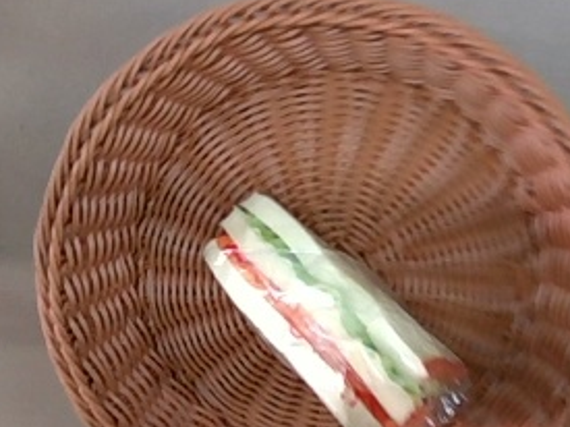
1. What distance separates the point at (212, 345) from the camera?
[A] 0.462 m
[B] 0.238 m
[C] 0.123 m
[D] 0.063 m
[A]
2. What distance separates the point at (457, 1) from the camera?
[A] 0.115 m
[B] 0.220 m
[C] 0.803 m
[D] 0.420 m
[D]
3. What distance separates the point at (195, 185) from the camera?
[A] 0.723 m
[B] 0.446 m
[B]
4. What distance separates the point at (262, 69) from the camera?
[A] 2.208 m
[B] 0.731 m
[C] 0.421 m
[D] 1.271 m
[C]
5. What distance separates the point at (415, 272) from the camera?
[A] 0.228 m
[B] 0.434 m
[B]
6. What distance separates the point at (137, 67) from the camera?
[A] 1.453 m
[B] 0.207 m
[C] 0.759 m
[D] 0.397 m
[D]
